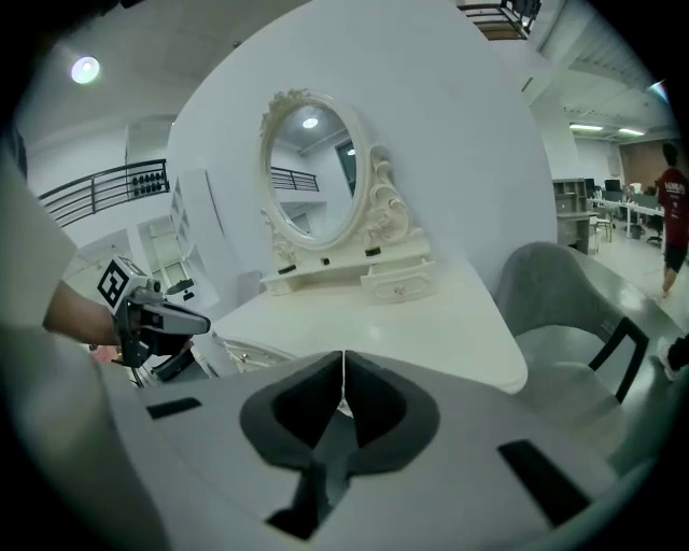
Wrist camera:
Let me know the depth of point (325, 184). A rough figure will do. Reply in plain English.
Answer:
It's roughly 60 cm from the lens.
From where this photo was taken, how far away is point (210, 213)? A rough figure will do. Reply in plain English.
Answer:
Its depth is about 111 cm.
How far is it from point (341, 246) over to point (480, 342)? A rough figure will do. Reply in plain English.
Answer:
roughly 53 cm
Find the distance between point (410, 130) and the camera. A rough figure will do. Reply in plain English.
Answer:
37 cm from the camera.
Compare the depth of point (480, 342) and point (299, 151); which is closer to the camera? Reply in plain English.
Answer:
The closer one is point (480, 342).
